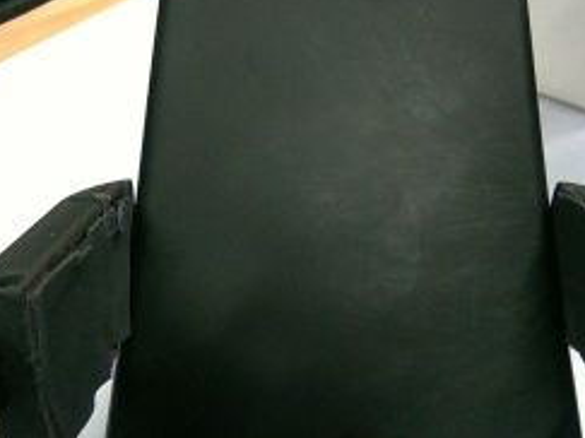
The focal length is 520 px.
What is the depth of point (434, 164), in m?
0.085
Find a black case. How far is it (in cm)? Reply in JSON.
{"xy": [345, 352], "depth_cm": 7.7}
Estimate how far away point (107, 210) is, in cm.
8.1
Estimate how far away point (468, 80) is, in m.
0.088
